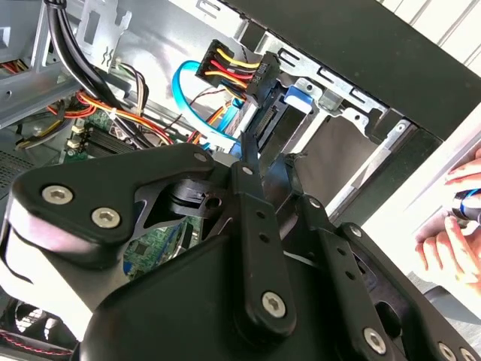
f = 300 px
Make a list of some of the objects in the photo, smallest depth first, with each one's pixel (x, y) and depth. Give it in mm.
- black power connector: [264, 80]; 147 mm
- black power connector: [212, 53]; 175 mm
- black cable bundle: [63, 40]; 193 mm
- orange wire: [129, 116]; 245 mm
- orange wire: [89, 111]; 299 mm
- black cooling fan: [25, 326]; 325 mm
- green circuit board: [156, 247]; 430 mm

